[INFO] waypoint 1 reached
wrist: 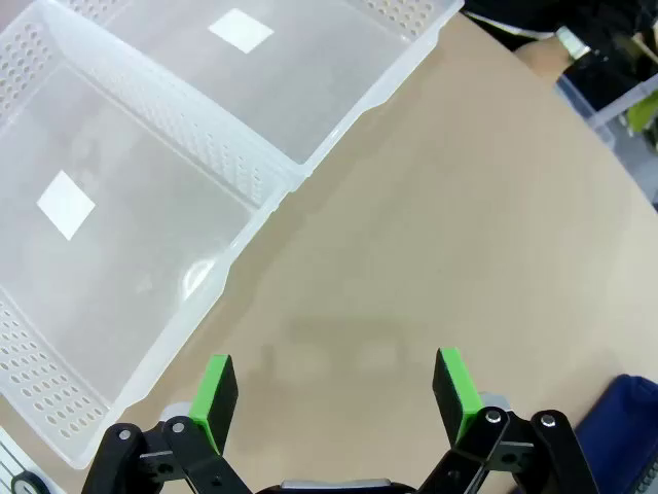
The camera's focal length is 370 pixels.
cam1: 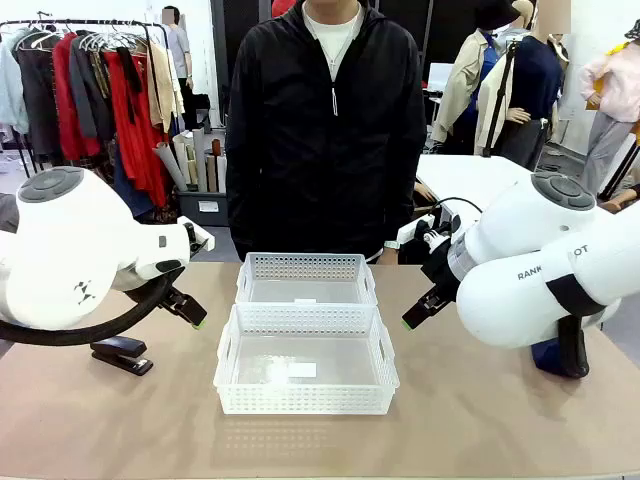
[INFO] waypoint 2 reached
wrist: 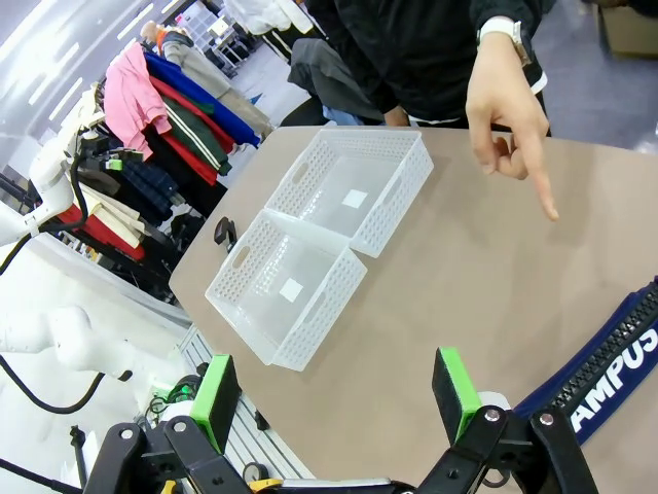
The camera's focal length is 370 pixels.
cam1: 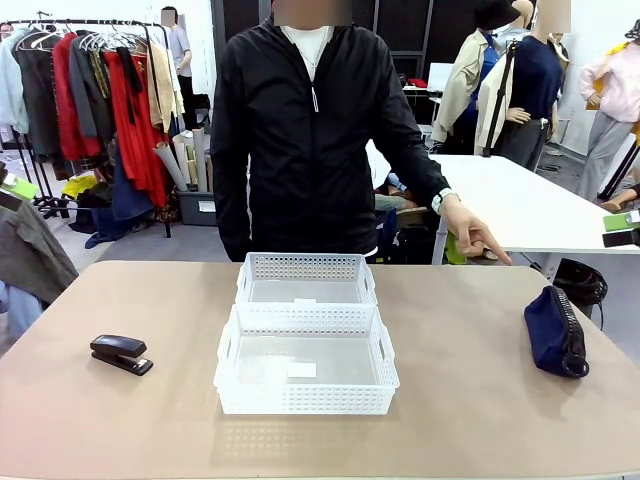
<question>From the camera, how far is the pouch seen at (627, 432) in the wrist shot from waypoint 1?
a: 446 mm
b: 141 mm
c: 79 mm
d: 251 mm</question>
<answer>d</answer>
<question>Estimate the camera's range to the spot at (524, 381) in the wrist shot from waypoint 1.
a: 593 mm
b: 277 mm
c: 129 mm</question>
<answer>b</answer>
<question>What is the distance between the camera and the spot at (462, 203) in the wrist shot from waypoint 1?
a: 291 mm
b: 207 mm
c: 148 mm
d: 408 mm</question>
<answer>a</answer>
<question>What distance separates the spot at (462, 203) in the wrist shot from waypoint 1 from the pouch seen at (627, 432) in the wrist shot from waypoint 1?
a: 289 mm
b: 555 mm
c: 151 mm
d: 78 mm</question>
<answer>a</answer>
